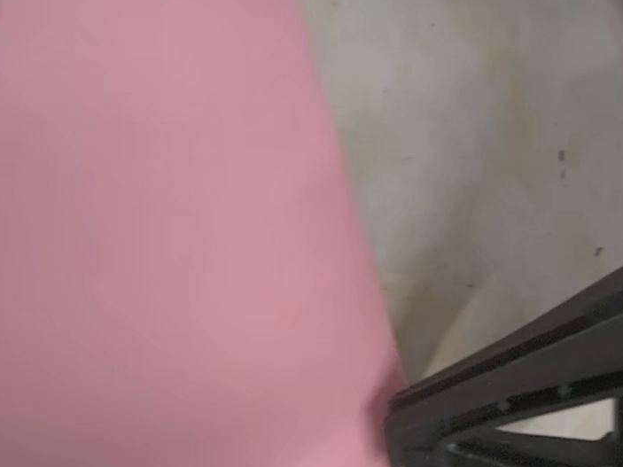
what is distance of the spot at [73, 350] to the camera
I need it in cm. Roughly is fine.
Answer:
11 cm.
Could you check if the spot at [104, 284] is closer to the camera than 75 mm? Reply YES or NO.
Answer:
NO.
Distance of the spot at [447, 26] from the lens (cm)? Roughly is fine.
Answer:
17 cm.
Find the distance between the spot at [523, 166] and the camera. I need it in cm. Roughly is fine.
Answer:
19 cm.
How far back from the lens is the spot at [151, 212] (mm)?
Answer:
120 mm.
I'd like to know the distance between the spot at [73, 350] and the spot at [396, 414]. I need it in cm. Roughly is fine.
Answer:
7 cm.
